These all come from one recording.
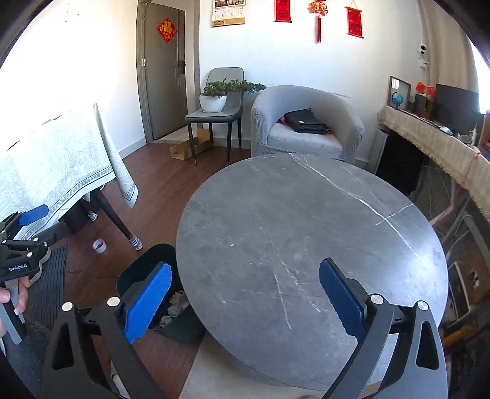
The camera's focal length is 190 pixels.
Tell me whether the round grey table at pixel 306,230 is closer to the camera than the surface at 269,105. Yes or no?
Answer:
yes
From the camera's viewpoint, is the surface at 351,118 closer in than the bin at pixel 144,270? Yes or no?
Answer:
no
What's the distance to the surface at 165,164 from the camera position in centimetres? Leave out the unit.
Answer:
160.5
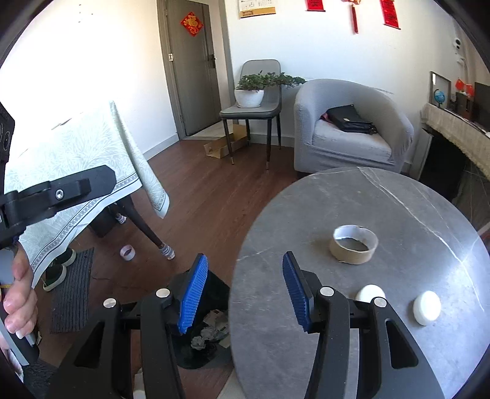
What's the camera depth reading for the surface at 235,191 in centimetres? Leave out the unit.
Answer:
119.1
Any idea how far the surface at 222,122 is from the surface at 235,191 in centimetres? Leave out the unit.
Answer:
178.0
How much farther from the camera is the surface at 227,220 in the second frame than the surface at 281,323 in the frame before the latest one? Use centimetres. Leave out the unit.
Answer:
85.2
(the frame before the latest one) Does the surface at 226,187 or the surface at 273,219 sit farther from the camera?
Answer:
surface at 226,187
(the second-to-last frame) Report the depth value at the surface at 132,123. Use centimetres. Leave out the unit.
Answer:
181.4
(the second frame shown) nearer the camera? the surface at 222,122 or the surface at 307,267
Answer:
surface at 307,267
